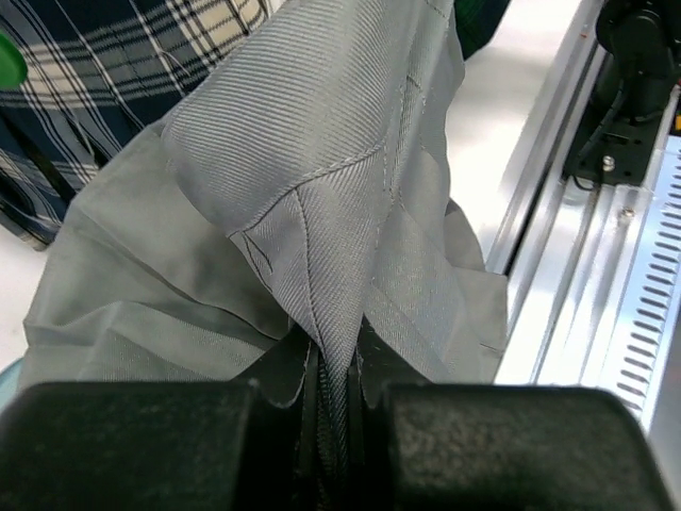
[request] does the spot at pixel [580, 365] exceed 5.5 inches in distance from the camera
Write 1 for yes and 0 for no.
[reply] 1
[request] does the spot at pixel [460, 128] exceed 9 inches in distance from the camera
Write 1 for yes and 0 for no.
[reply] 1
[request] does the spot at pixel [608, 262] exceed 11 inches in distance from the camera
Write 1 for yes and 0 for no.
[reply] 1
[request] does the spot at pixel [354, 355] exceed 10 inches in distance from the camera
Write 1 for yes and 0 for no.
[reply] 0
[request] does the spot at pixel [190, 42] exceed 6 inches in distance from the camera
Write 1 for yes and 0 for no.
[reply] 1
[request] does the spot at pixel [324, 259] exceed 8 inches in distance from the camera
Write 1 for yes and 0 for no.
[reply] 0
